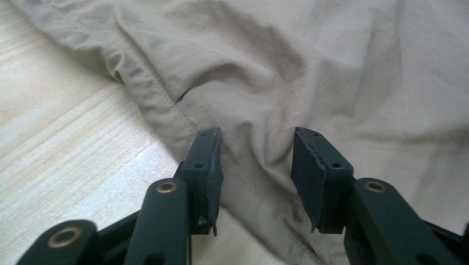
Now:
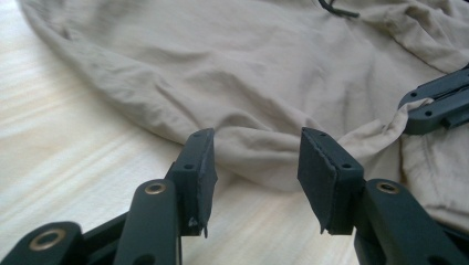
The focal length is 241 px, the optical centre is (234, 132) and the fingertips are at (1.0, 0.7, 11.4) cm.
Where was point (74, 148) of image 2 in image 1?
[40, 109]
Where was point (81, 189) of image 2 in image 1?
[52, 159]
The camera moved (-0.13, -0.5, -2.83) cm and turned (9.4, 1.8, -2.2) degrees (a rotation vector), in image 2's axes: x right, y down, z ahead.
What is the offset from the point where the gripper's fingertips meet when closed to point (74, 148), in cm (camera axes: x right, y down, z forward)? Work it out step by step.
In image 1: (40, 109)
Lens distortion: small
With the camera's turn undone = (40, 109) rotated by (-9.4, -1.8, 2.2) degrees = (28, 141)
Disparity in x = 28 - 74 = -46 px
Pixels from centre = 28 - 234 = -206 px
Depth = (focal length × move right - pixels from centre × move ahead) / disparity = (241 × (-0.13) - (-206) × (-2.83)) / (-46) = (-31.33 - 582.98) / (-46) = -614.31 / (-46) = 13.4 cm
Right of the camera = (x - centre x) × depth / focal length = (74 - 234) × 13.4 / 241 = -8.9 cm
Down from the camera = (y - centre y) × depth / focal length = (148 - 132) × 13.4 / 241 = 0.9 cm
From the fingertips = (right, down, depth) - fingertips = (-8.9, 0.9, 13.4) - (1.0, 0.7, 11.4) = (-9.9, 0.2, 2.0) cm
Between the fingers? no
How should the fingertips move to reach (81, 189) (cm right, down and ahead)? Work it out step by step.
In image 1: (52, 159)
Lens distortion: small
With the camera's turn undone = (52, 159) rotated by (-9.4, -1.8, 2.2) degrees = (32, 194)
Disparity in x = 32 - 81 = -49 px
Pixels from centre = 32 - 234 = -202 px
Depth = (focal length × move right - pixels from centre × move ahead) / disparity = (241 × (-0.13) - (-202) × (-2.83)) / (-49) = (-31.33 - 571.66) / (-49) = -602.99 / (-49) = 12.3 cm
Right of the camera = (x - centre x) × depth / focal length = (81 - 234) × 12.3 / 241 = -7.8 cm
Down from the camera = (y - centre y) × depth / focal length = (189 - 132) × 12.3 / 241 = 2.9 cm
From the fingertips = (right, down, depth) - fingertips = (-7.8, 2.9, 12.3) - (1.0, 0.7, 11.4) = (-8.8, 2.2, 0.9) cm
Between the fingers? no
